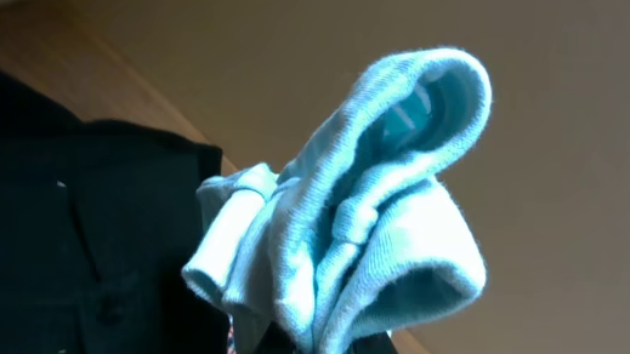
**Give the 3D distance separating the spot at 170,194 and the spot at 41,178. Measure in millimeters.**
66

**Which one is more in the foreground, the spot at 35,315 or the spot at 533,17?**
spot at 35,315

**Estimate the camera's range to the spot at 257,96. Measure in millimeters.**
442

